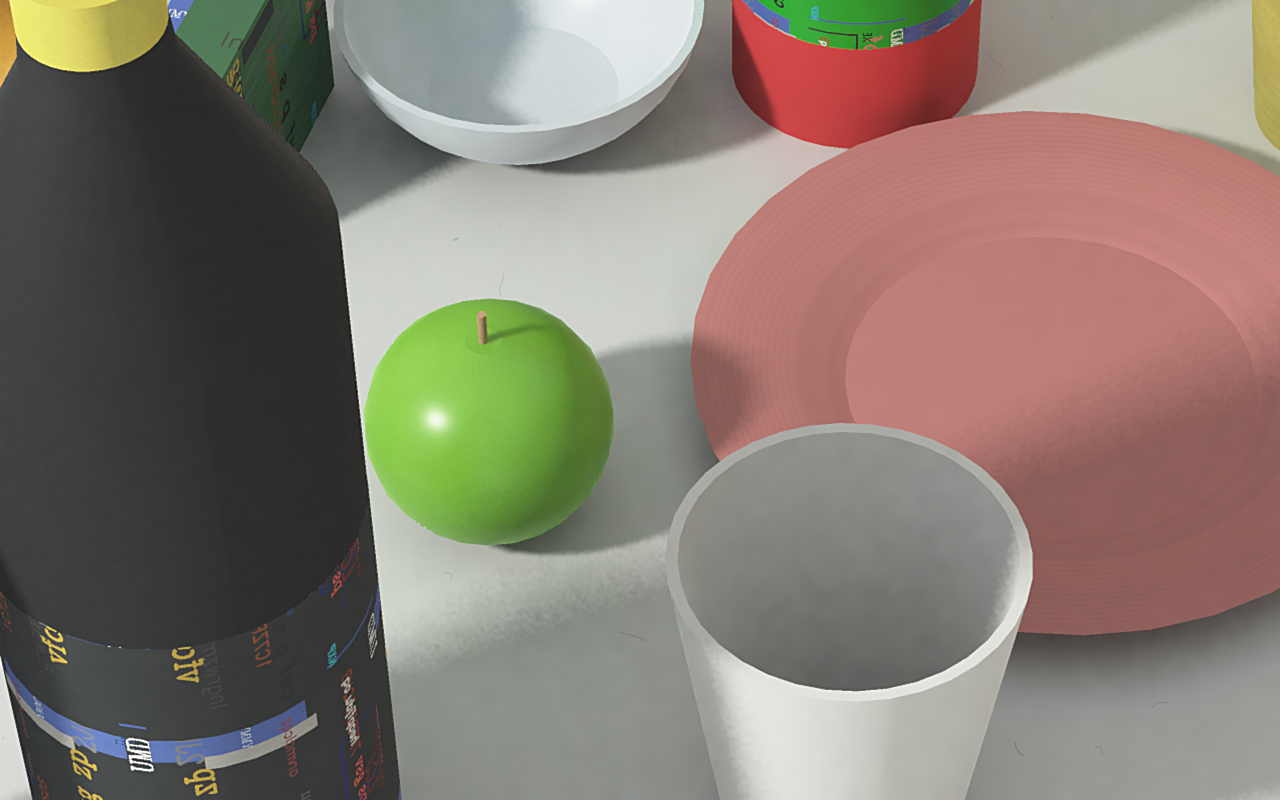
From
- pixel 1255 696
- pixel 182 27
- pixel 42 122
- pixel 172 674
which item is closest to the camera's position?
pixel 42 122

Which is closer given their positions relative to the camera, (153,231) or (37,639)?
(153,231)

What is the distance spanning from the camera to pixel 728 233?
111.8 centimetres

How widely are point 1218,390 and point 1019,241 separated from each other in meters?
0.080

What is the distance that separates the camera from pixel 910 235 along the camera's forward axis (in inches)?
43.51

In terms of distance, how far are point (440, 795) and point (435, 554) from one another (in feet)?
0.271

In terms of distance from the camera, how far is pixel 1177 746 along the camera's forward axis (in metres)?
0.984

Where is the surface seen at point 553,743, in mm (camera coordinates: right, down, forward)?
(-23, 90, 988)

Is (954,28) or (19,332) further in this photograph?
(954,28)

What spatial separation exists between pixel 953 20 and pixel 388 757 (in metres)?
0.334

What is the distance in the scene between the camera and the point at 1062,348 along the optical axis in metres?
1.078

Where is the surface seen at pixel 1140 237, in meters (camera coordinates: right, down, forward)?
(0.146, -0.048, 1.105)

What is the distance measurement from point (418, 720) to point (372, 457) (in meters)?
0.074

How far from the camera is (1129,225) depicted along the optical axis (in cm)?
110.7

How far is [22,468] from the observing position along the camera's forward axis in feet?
2.553

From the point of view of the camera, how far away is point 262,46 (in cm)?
109.2

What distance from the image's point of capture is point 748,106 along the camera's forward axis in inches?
45.51
